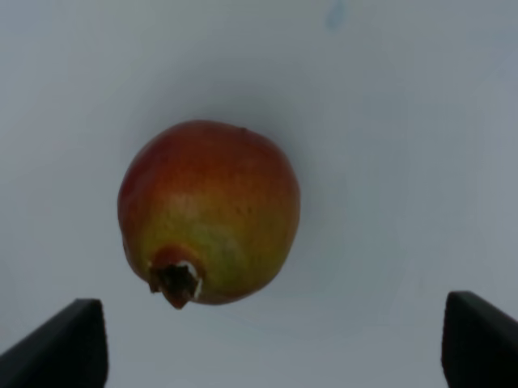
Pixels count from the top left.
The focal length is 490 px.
### With the gripper opened to 10 centimeters, will the pomegranate at (210, 212) fit between the fingers? Write 1 for yes and 0 for no.
1

### What distance is the pomegranate at (210, 212) from the camera at?
about 17.8 centimeters

